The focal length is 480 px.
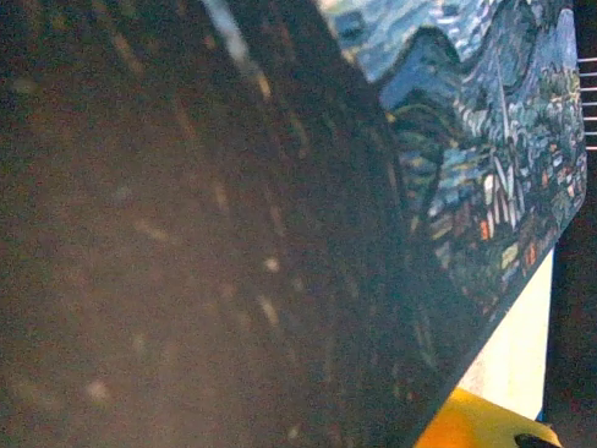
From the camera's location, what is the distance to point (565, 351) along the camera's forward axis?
60.6cm

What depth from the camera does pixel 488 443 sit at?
59mm

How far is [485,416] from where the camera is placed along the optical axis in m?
0.066

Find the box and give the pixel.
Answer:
(486, 96)

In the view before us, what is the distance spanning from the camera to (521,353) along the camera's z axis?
1.517 ft

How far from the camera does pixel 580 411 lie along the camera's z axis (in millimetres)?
599

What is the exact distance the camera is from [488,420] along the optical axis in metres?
0.065
